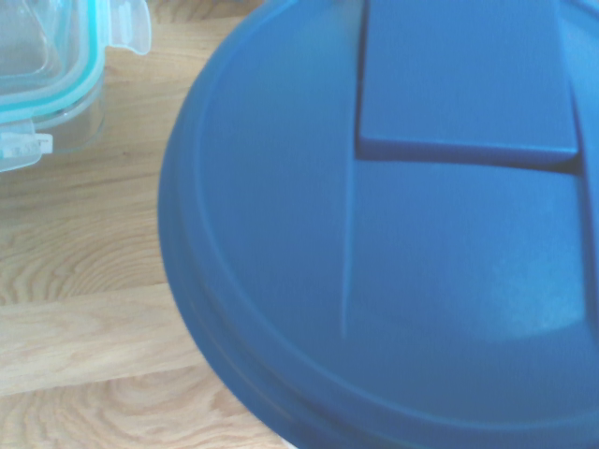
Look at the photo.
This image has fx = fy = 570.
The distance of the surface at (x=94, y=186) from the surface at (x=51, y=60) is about 8.0 cm.
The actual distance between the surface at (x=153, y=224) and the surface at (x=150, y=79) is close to 11.6 cm.
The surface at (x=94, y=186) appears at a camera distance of 36.7 cm.
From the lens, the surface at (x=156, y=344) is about 32.4 cm away.
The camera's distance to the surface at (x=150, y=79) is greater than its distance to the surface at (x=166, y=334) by 8.1 cm.
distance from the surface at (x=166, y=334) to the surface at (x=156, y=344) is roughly 0.8 cm
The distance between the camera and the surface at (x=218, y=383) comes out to 31.6 cm.
